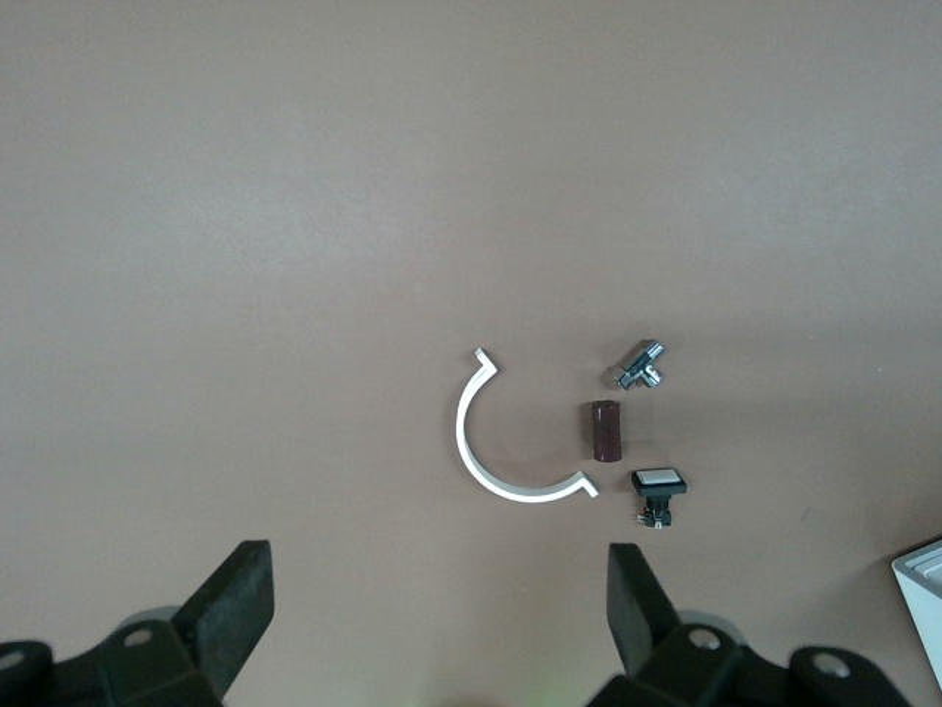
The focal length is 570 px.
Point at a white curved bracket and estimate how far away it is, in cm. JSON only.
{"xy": [521, 494], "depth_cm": 60.8}
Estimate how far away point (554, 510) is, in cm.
63.3
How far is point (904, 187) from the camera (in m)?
0.580
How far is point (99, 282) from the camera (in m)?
0.594
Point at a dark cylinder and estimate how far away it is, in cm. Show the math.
Position in the image: (607, 411)
Endpoints: (604, 400), (608, 461)
Apparent size = √((608 - 604)² + (461 - 400)²) = 61 px
Physical size ≈ 6.3 cm
Depth = focal length × physical size / apparent size = 570 × 6.3 / 61 = 58.9 cm
